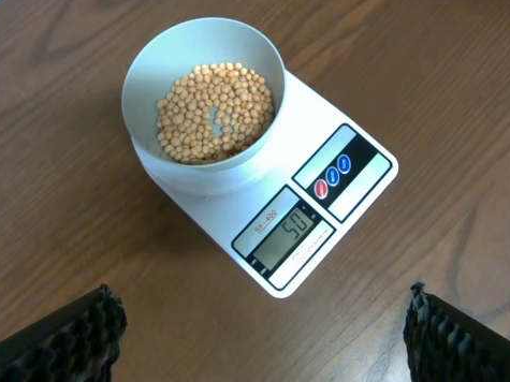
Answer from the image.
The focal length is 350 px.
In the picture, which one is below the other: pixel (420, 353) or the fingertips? Pixel (420, 353)
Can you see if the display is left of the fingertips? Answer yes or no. No
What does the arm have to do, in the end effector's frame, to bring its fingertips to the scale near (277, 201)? Right: 9 millimetres, then down: 62 millimetres, then forward: 181 millimetres
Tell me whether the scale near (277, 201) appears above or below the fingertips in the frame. Above
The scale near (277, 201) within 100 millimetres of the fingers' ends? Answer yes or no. No
